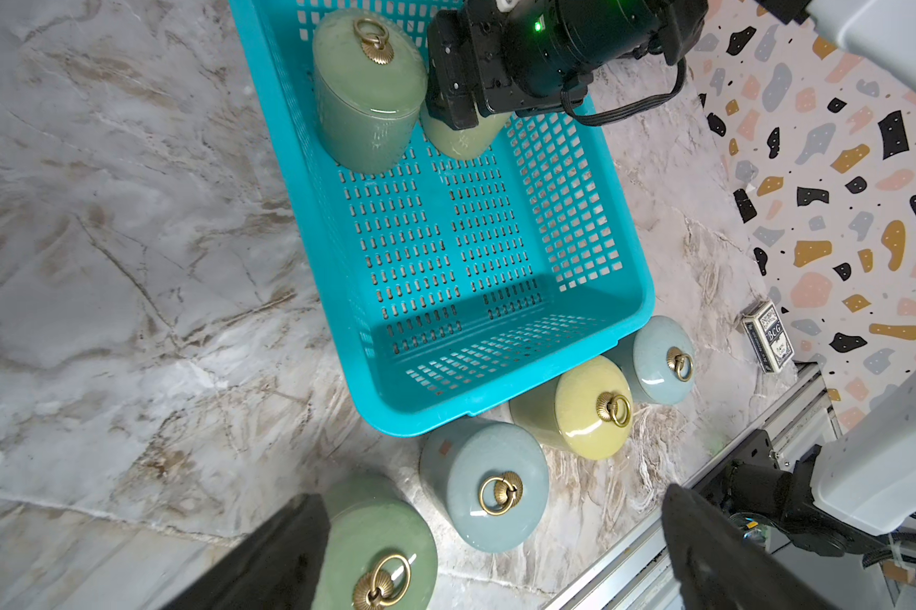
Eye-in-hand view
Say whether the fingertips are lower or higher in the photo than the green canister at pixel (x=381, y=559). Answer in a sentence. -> The fingertips are higher in the photo.
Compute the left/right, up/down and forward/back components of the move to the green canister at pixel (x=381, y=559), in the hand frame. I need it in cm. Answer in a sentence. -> In the tool frame, the green canister at pixel (x=381, y=559) is offset from the fingertips by 6.5 cm left, 12.1 cm down and 5.6 cm forward.
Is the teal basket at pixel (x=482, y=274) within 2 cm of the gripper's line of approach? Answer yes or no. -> No
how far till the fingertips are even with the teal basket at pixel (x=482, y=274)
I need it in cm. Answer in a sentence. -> Looking down the gripper's axis, the fingertips are behind the teal basket at pixel (x=482, y=274) by 27.1 cm.
